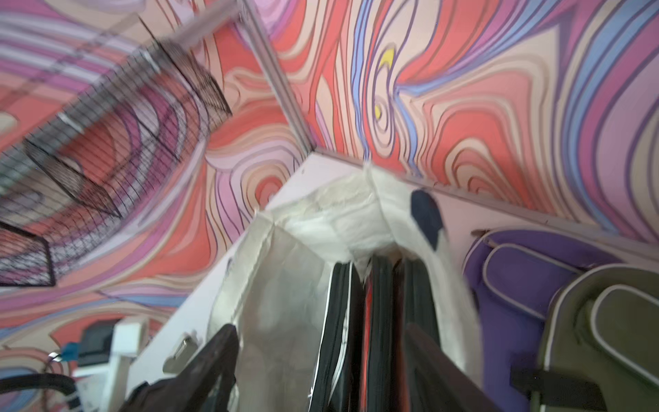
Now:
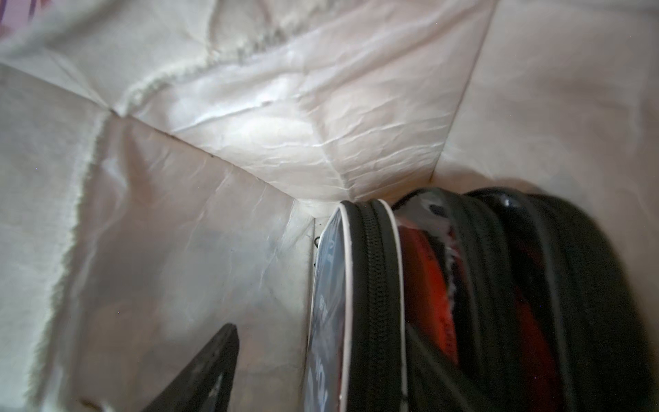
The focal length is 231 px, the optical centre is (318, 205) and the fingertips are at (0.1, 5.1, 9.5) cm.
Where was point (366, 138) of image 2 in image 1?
[354, 232]
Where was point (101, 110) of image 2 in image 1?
[271, 223]
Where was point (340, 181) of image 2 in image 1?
[346, 249]
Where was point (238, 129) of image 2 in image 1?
[305, 228]
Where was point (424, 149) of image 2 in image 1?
[383, 237]
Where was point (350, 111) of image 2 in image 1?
[344, 223]
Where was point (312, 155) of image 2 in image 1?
[332, 238]
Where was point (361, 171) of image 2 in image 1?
[356, 244]
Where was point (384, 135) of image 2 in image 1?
[361, 231]
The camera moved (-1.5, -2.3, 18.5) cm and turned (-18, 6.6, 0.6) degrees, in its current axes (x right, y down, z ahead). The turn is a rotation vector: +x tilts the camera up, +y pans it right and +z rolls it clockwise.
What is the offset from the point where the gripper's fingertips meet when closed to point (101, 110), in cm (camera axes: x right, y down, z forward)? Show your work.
Same point in image 1: (271, 223)
Lens distortion: small
With the camera's turn undone = (271, 223) rotated by (18, -6.6, -0.6) degrees = (240, 149)
Shift in x = 240 - 101 = 139 px
Pixels from centre = 240 - 318 = -78 px
Depth = (focal length * move right - pixels from centre * move ahead) / shift = (231 * (-1.5) - (-78) * 18.5) / 139 = (-346.5 - (-1443)) / 139 = 1096.5 / 139 = 7.9 cm
Right of the camera: about -7.5 cm
Down from the camera: about -3.0 cm
From the fingertips = (right, down, depth) - fingertips = (-7.5, -3.0, 7.9) - (0.1, 5.1, 9.5) = (-7.6, -8.1, -1.6) cm
Is that point where the fingertips would close? no
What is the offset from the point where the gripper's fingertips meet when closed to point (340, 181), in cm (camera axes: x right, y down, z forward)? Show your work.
Same point in image 1: (346, 249)
Lens distortion: small
With the camera's turn undone = (346, 249) rotated by (18, -6.6, -0.6) degrees = (319, 175)
Shift in x = 319 - 340 = -21 px
Pixels from centre = 319 - 318 = 1 px
Depth = (focal length * move right - pixels from centre * move ahead) / shift = (231 * (-1.5) - 1 * 18.5) / (-21) = (-346.5 - 18.5) / (-21) = -365 / (-21) = 17.4 cm
Right of the camera = (x - centre x) * depth / focal length = (340 - 318) * 17.4 / 231 = 1.7 cm
Down from the camera = (y - centre y) * depth / focal length = (181 - 205) * 17.4 / 231 = -1.8 cm
From the fingertips = (right, down, depth) - fingertips = (1.7, -1.8, 17.4) - (0.1, 5.1, 9.5) = (1.6, -6.9, 7.9) cm
Is that point where the fingertips would close? no
